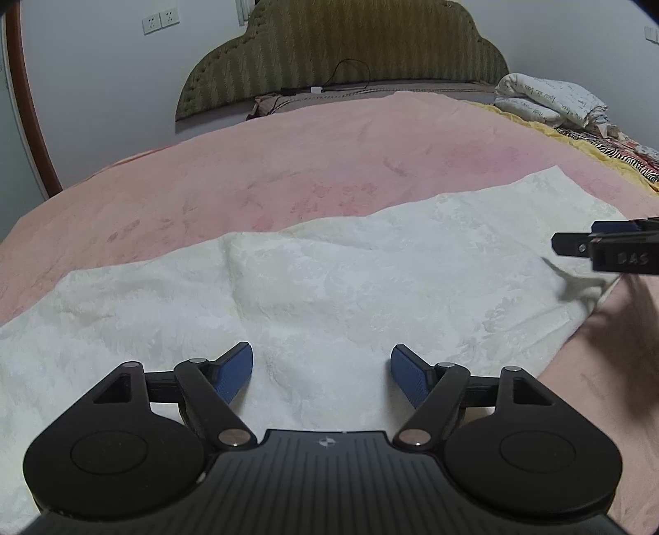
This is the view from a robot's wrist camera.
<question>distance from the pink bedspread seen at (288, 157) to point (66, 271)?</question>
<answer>344mm</answer>
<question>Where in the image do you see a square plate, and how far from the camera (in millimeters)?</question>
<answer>not in the image</answer>
